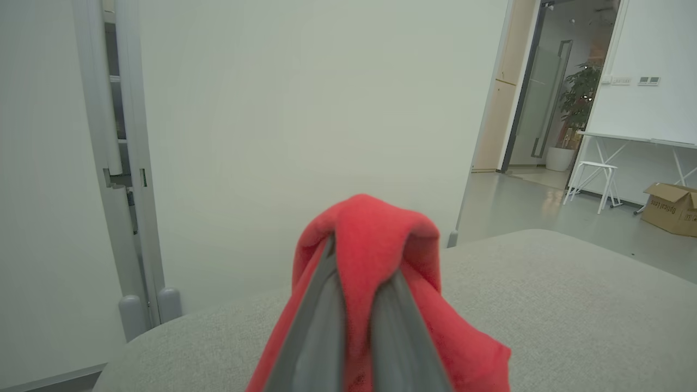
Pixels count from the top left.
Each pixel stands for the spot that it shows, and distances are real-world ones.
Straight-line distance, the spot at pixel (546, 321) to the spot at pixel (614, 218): 283.0 centimetres.
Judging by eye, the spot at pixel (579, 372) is 31.5 centimetres from the camera.
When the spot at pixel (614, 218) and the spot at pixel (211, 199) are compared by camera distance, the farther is the spot at pixel (614, 218).
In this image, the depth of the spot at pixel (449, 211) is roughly 101.4 centimetres.
